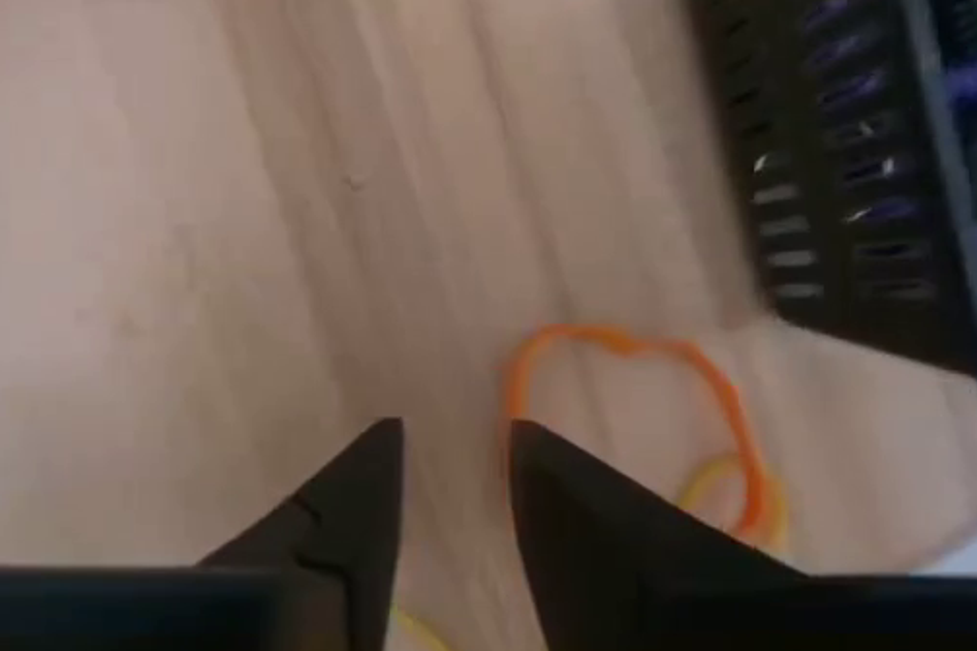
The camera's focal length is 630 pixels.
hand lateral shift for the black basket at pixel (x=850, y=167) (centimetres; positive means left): -6
